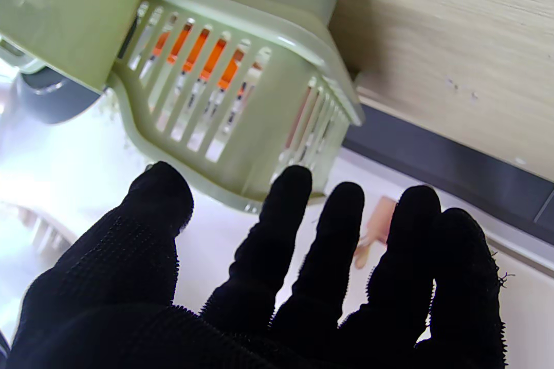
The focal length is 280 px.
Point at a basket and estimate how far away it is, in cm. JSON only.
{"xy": [227, 78], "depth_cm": 22.7}
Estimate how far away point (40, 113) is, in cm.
32.6
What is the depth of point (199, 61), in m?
0.236
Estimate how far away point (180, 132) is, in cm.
23.6
